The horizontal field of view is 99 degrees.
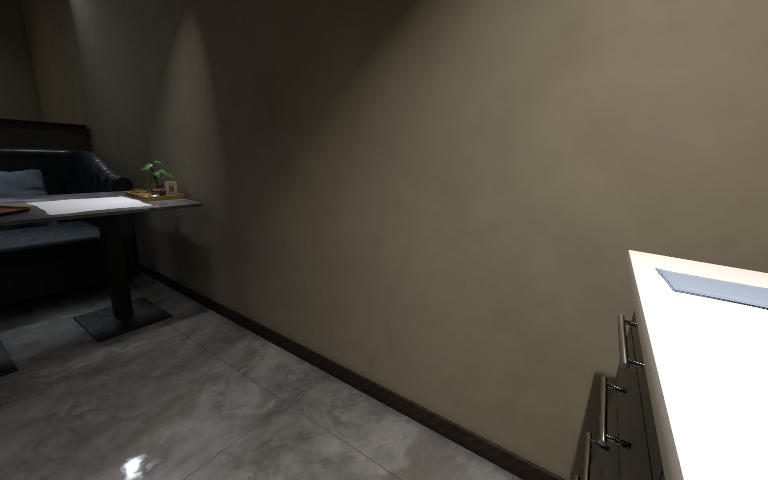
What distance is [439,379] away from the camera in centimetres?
130.2

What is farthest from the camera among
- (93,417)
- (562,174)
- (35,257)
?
(35,257)

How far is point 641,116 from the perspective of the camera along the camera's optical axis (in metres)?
0.819

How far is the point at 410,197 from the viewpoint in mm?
1224

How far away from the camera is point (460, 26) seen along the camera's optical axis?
1.016 meters

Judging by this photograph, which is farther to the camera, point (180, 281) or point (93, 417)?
point (180, 281)

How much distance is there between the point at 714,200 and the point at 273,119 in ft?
5.226

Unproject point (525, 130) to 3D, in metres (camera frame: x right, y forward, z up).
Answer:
(0.418, 0.969, 0.323)

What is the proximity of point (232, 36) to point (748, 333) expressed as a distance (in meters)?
2.025

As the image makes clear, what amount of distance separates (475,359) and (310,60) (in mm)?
1356

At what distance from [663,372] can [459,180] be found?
859mm

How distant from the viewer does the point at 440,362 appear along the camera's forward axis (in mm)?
1285

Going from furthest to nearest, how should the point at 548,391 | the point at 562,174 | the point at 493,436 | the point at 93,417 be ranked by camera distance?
the point at 93,417, the point at 493,436, the point at 548,391, the point at 562,174

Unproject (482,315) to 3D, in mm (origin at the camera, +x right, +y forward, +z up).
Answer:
(346, 1151, -265)

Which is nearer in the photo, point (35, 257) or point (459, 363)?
point (459, 363)

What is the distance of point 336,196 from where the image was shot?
1425mm

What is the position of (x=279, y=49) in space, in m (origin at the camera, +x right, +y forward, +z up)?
(-0.462, 1.452, 0.843)

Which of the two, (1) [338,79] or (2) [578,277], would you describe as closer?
(2) [578,277]

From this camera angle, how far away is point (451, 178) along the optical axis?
1122mm

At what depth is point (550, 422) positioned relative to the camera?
1.088 m

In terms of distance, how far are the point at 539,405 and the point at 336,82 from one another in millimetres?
1398

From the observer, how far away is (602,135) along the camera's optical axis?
0.869 meters

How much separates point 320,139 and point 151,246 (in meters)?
2.017
